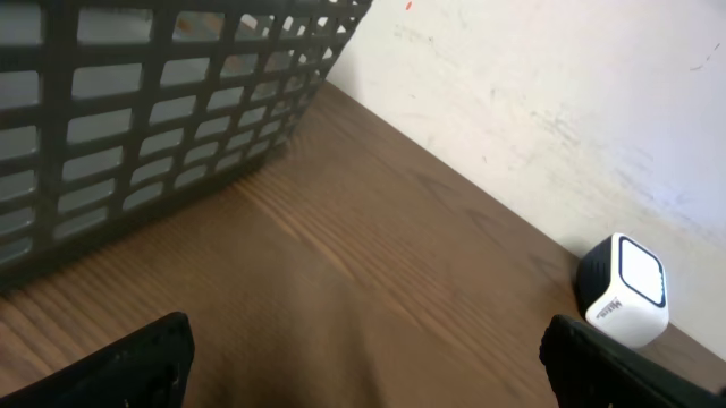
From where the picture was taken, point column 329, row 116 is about fifty-three centimetres away.
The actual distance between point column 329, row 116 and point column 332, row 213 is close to twenty-one centimetres.
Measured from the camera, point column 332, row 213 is thirty-seven centimetres away.
